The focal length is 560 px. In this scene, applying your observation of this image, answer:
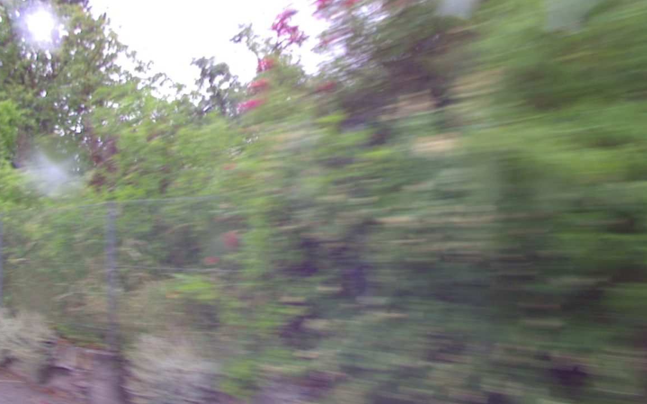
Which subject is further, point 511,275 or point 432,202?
point 432,202

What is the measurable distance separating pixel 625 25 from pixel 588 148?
839 millimetres

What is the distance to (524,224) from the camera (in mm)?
2295

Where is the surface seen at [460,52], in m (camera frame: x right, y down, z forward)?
(0.78, -0.83, 3.31)

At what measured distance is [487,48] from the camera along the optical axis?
10.9 ft

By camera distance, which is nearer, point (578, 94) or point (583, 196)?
point (583, 196)

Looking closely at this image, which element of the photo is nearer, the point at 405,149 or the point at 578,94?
the point at 578,94

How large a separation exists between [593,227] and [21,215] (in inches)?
251

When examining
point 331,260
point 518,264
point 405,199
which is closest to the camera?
point 518,264

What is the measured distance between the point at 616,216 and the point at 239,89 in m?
3.14

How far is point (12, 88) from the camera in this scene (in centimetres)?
1913

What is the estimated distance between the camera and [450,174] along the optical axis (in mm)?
2707

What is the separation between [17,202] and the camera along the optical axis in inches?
257

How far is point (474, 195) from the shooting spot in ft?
8.17

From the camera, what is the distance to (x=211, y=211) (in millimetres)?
4980

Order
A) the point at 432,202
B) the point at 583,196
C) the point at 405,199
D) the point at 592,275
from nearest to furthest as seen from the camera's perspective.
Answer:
the point at 583,196 < the point at 592,275 < the point at 432,202 < the point at 405,199

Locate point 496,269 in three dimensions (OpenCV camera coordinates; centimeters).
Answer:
(72, 28, 244)

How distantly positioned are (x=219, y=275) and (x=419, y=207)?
10.1 feet

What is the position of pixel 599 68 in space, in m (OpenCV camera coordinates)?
(1.15, -0.54, 2.47)

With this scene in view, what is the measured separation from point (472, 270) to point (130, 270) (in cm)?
427

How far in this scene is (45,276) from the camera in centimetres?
665

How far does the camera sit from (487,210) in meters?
2.56

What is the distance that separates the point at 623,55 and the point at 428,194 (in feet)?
3.12
